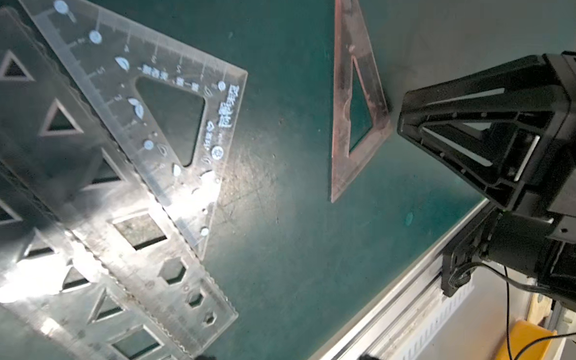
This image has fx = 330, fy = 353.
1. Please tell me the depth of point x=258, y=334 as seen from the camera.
Point x=258, y=334 lies at roughly 20.1 cm from the camera.
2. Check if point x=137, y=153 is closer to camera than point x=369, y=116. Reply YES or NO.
YES
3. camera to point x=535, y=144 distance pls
The range from the camera to point x=535, y=144 is 16.7 cm.
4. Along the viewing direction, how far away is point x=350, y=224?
From the viewpoint of this photo, point x=350, y=224 is 23.3 cm away.
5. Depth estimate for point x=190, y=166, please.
The range from the camera to point x=190, y=166 is 14.7 cm.
